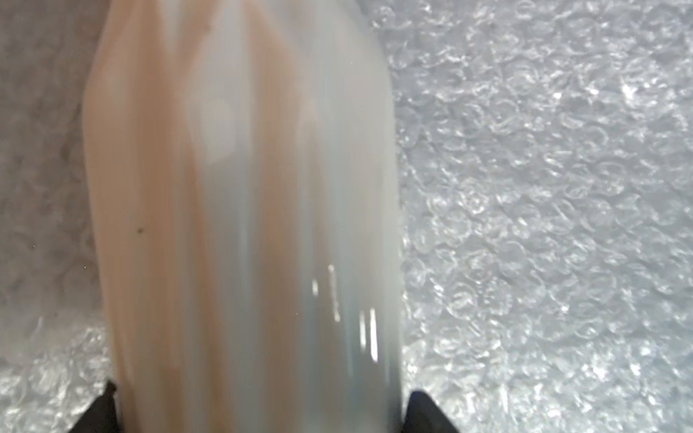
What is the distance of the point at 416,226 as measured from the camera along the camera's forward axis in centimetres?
13.9

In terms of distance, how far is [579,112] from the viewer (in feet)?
0.475

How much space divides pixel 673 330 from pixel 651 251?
0.029 metres

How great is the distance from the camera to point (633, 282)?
0.550 feet

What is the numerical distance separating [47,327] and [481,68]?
132 millimetres

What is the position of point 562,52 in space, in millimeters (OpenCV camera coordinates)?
(59, -44, 138)

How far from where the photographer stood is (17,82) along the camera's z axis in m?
0.097

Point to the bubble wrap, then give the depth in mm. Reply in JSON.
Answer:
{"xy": [626, 176], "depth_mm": 156}

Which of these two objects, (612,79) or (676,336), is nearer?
(612,79)

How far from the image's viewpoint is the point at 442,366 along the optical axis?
0.508 ft

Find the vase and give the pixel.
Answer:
[241, 140]

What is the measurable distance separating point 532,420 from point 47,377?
0.147 meters

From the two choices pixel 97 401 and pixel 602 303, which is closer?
pixel 97 401

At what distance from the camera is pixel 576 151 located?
0.486 ft

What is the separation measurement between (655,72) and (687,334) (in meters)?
0.083

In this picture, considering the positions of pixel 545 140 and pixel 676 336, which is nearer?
pixel 545 140

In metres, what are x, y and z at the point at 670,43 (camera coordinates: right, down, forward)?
(0.092, -0.048, 0.148)

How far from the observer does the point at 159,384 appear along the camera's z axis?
73 millimetres

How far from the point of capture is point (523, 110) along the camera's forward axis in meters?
0.139
